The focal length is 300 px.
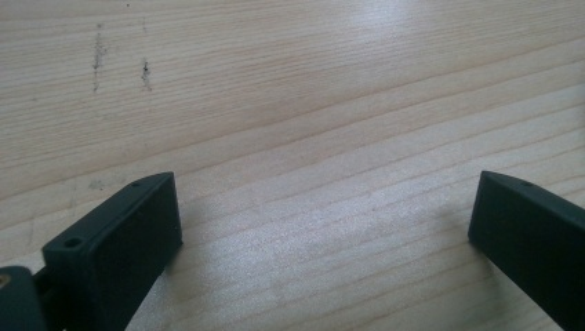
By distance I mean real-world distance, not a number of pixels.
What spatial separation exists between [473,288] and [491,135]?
5.8 centimetres

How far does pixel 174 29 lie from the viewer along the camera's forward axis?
0.459 feet

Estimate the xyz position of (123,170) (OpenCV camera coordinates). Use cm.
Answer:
(-6.2, 0.2, 10.9)

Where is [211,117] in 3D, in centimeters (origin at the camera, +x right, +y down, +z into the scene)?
(-3.2, -1.9, 11.8)

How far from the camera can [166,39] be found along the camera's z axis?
137 mm

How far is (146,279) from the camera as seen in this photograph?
0.073 metres

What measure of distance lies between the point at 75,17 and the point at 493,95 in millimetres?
194

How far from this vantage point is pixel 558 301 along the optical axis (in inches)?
2.38

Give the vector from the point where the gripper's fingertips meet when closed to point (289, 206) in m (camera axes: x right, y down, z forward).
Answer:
(-0.011, 0.006, -0.011)

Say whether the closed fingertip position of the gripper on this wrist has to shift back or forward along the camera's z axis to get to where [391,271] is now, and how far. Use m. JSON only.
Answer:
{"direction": "back", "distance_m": 0.020}

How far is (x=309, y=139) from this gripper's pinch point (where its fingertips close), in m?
0.018

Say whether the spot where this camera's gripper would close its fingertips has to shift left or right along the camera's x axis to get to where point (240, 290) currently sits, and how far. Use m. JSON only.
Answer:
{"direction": "left", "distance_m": 0.026}

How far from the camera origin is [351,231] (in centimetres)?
9.9

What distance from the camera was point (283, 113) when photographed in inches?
4.69

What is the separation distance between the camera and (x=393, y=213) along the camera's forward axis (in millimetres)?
102

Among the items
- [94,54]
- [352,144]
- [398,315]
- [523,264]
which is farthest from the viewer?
[94,54]

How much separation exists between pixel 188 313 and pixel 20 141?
95 mm

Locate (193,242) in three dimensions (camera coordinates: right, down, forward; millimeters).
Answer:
(-32, 25, 98)

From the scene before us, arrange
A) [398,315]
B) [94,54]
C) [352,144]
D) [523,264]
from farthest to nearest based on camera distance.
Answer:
[94,54] → [352,144] → [398,315] → [523,264]

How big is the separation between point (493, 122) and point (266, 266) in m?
0.103

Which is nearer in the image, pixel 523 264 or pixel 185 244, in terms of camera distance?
pixel 523 264

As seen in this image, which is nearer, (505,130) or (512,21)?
(505,130)

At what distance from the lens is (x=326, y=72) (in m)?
0.128

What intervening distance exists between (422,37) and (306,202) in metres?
0.096

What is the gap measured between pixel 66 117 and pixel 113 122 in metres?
0.020

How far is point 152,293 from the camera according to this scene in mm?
91
